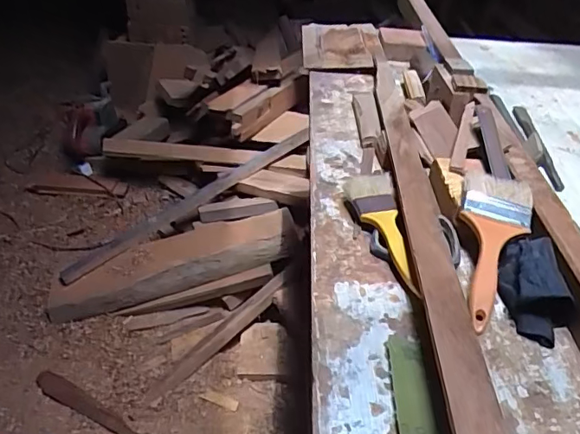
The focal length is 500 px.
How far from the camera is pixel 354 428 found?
36.5cm

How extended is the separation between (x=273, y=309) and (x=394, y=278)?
2.775 ft

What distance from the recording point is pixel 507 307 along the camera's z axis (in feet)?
1.530

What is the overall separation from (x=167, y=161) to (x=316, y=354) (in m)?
1.505

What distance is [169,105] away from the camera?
217.4 cm

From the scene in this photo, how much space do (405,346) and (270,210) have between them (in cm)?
111.2

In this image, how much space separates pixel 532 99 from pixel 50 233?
1.483 m

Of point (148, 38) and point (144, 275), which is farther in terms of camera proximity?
point (148, 38)

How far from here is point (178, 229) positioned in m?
1.585

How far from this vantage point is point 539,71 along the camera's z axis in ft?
3.212

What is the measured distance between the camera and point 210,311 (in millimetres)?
1395

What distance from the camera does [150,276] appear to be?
4.543 feet

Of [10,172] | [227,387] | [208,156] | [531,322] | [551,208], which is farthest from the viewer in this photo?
[10,172]

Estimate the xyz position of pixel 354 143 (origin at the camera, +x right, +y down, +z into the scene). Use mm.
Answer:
(90, -103, 705)

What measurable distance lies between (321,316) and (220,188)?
1.212 metres

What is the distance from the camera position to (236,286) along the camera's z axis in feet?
4.563

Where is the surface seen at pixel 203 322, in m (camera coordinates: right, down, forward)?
(-0.238, 0.291, 1.388)

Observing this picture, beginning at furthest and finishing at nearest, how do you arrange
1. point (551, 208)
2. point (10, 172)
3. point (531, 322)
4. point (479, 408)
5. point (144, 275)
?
point (10, 172)
point (144, 275)
point (551, 208)
point (531, 322)
point (479, 408)

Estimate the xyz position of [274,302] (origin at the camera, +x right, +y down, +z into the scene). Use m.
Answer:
(-0.039, 0.220, 1.294)

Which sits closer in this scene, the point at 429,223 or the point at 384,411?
the point at 384,411

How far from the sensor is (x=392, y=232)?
1.708ft

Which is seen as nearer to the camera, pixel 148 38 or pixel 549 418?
pixel 549 418

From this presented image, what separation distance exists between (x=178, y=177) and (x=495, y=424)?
1.634m
